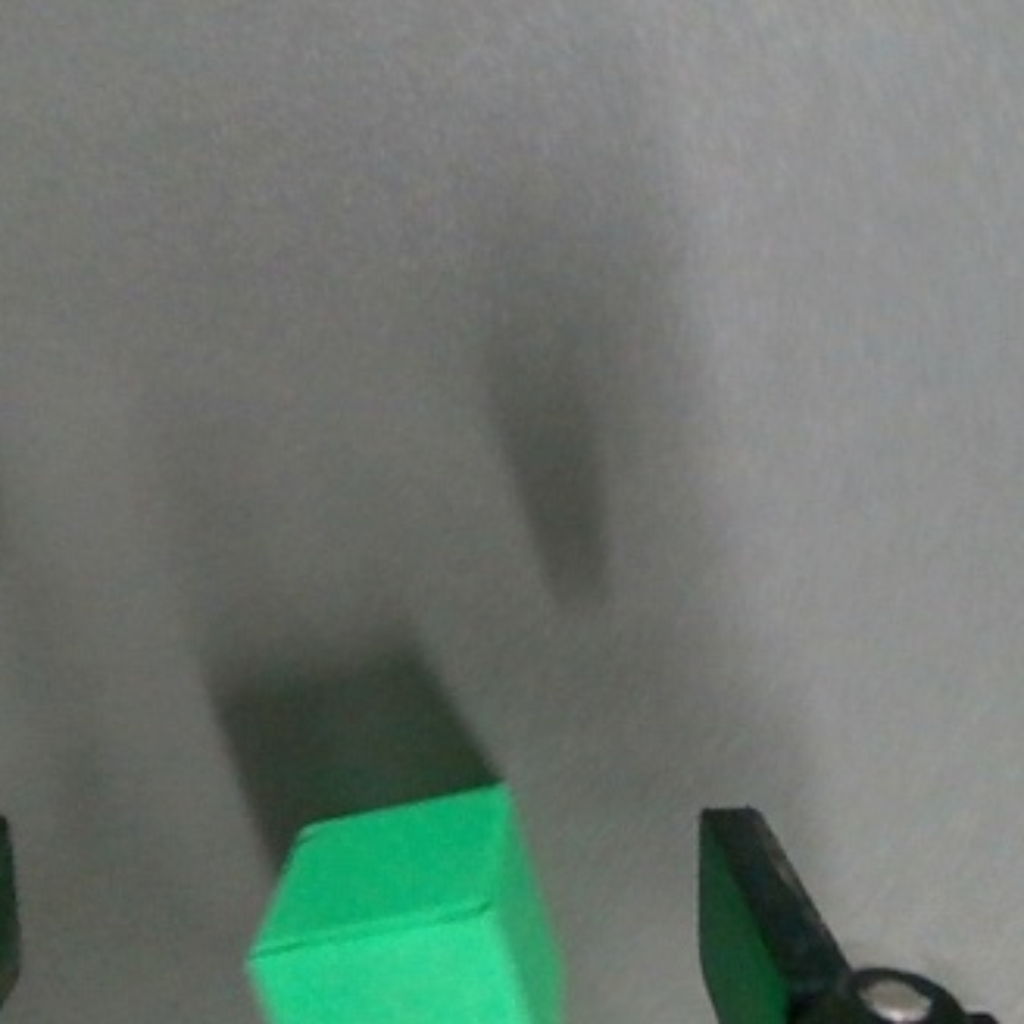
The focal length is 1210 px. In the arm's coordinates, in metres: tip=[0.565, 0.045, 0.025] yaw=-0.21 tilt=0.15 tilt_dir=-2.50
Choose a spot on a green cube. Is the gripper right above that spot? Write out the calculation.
Green cube: at (407, 984)
Where the gripper would land: (364, 886)
Gap right in the picture ≈ 0.007 m
Gap up in the picture ≈ -0.009 m
Picture right, in the arm's axes = (cos(yaw), sin(yaw)) = (cos(-0.21), sin(-0.21)) = (0.978, -0.208)
Picture up, in the arm's axes = (-sin(yaw), cos(yaw)) = (0.208, 0.978)
Move = gap right × picture right + gap up × picture up = 0.007 × (0.978, -0.208) + (-0.009) × (0.208, 0.978) = (0.005, -0.010) m
Target = tip + move = (0.565, 0.045) + (0.005, -0.010) = (0.570, 0.035) m
Length of the move = √(0.005² + (-0.010)²) = 0.011 m
Lined up (within 0.02 m)? 0.011 < 0.02, so yes
